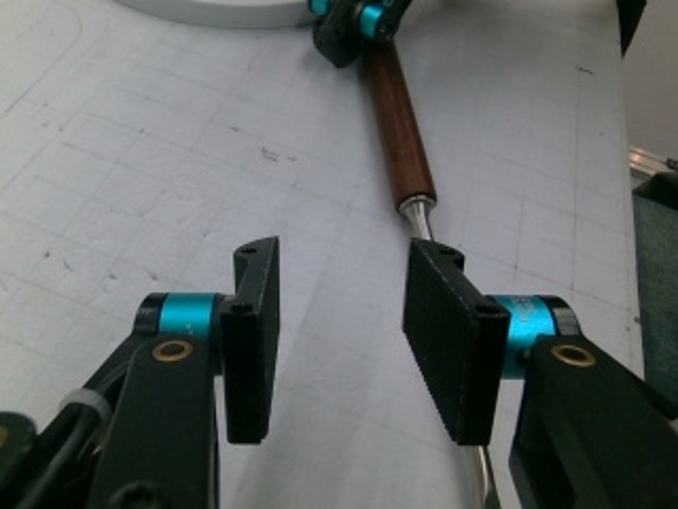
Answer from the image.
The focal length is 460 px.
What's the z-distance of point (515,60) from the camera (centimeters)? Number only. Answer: 27.2
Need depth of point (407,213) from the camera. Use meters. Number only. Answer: 0.190
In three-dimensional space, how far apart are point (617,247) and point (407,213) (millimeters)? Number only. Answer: 96
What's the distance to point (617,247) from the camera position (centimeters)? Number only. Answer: 21.0
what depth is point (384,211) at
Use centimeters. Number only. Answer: 19.5
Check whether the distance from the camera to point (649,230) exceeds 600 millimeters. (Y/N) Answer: N
